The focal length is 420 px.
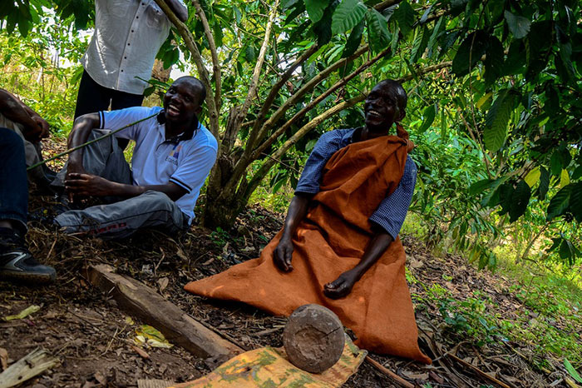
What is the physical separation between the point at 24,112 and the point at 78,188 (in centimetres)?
48

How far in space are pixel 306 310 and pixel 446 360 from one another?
111 centimetres

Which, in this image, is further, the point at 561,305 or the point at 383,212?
the point at 561,305

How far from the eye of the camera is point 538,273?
7199 millimetres

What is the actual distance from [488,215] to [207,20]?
410cm

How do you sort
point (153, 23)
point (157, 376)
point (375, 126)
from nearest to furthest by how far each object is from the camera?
point (157, 376), point (375, 126), point (153, 23)

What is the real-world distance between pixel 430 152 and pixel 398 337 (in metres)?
1.89

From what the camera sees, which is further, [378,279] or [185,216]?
[185,216]

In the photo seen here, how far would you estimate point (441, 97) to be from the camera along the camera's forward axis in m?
3.14

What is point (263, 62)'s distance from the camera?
11.2ft

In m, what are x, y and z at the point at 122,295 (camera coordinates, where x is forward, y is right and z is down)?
(1.88, -0.75, 0.45)

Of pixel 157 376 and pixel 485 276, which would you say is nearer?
pixel 157 376

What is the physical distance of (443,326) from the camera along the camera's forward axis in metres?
2.83

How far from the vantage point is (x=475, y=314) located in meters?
3.16

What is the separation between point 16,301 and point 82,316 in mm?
252

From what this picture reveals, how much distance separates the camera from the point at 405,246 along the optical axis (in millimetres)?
5789

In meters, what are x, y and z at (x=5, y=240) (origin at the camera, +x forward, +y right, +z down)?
(1.72, -1.16, 0.19)

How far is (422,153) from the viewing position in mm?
3537

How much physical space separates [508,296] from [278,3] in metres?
4.27

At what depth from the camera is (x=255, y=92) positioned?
345cm

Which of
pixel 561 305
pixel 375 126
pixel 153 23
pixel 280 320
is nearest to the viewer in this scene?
pixel 280 320

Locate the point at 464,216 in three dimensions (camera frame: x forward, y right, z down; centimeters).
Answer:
(337, 138, 18)

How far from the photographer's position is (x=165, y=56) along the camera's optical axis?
3.73 meters
